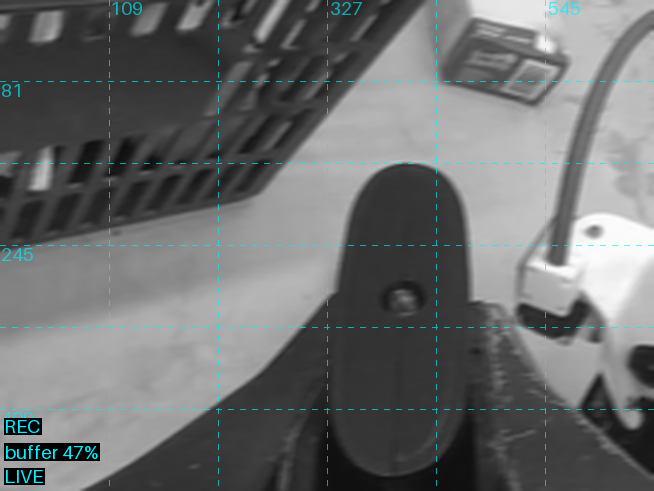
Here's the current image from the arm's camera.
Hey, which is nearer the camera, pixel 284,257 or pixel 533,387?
pixel 533,387

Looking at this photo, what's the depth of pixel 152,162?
about 426 millimeters

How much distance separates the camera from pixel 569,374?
about 521 millimeters

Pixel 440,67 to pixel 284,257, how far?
about 194 millimeters

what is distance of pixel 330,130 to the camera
about 553 millimeters

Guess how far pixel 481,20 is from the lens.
about 580 millimeters

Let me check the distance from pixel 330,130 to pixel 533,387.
about 457 millimeters

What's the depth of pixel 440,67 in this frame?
about 614 millimeters

